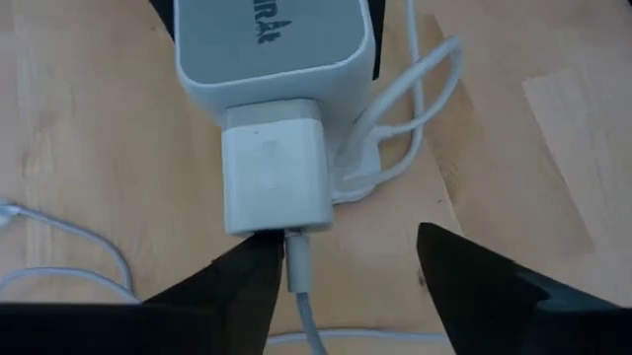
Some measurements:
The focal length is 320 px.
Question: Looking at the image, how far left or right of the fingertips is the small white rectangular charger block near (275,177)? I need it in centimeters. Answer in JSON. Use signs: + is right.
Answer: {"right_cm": -2.2}

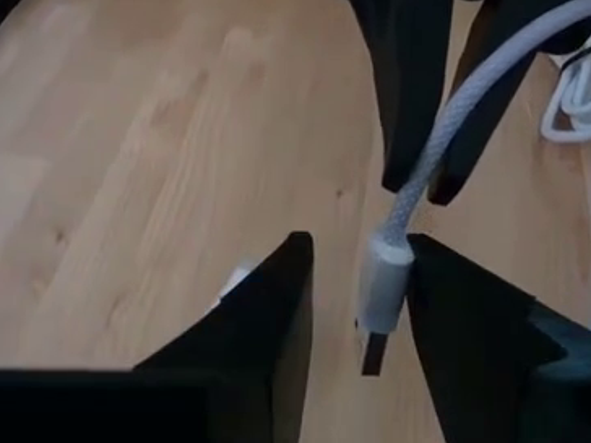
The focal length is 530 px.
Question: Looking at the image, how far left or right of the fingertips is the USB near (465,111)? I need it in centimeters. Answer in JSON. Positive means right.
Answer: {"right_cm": 1.8}

